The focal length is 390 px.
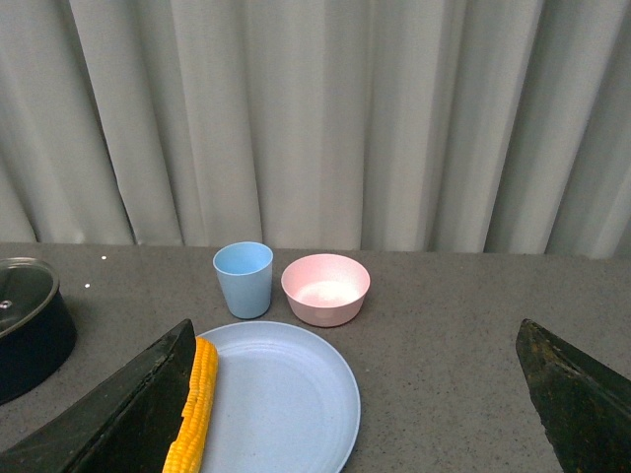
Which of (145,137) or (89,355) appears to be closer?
(89,355)

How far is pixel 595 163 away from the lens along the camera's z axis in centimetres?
59.8

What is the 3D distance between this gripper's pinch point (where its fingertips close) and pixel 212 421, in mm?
349

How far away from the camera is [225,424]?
389 millimetres

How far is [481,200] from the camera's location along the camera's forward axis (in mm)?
628

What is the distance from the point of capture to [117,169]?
0.60 m

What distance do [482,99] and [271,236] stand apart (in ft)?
1.30

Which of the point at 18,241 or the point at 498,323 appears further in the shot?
the point at 18,241

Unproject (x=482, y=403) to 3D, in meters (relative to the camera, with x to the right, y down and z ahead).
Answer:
(0.176, 0.172, 0.411)

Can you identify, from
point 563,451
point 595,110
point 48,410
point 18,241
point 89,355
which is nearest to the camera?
point 563,451

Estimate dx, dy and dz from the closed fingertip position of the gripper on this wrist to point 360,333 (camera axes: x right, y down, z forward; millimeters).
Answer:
(49, 96, 403)

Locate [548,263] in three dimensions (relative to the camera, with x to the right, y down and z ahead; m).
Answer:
(0.383, 0.037, 0.641)

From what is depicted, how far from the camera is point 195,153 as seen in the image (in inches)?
23.17

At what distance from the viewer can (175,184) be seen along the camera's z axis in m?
0.65

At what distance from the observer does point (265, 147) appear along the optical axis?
0.61 meters

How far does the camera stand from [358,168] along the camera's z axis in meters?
0.62

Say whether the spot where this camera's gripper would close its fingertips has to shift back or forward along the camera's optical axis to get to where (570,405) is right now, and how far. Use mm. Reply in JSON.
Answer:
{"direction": "back", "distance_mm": 20}

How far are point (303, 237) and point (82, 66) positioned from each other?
416mm

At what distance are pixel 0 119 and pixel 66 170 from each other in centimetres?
11.6

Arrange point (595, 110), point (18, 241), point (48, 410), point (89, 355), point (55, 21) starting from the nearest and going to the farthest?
point (48, 410)
point (89, 355)
point (55, 21)
point (595, 110)
point (18, 241)

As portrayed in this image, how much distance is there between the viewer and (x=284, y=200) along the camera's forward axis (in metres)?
0.65

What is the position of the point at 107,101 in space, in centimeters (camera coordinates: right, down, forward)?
(-28.8, -19.3, 53.9)

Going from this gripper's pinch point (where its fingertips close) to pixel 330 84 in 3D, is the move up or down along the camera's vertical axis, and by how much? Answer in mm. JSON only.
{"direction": "up", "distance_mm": 236}

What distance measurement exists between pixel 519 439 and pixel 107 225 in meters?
0.68

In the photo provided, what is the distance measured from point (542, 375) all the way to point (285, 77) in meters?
0.53

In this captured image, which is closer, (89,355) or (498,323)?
(89,355)

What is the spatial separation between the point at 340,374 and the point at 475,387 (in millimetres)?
150
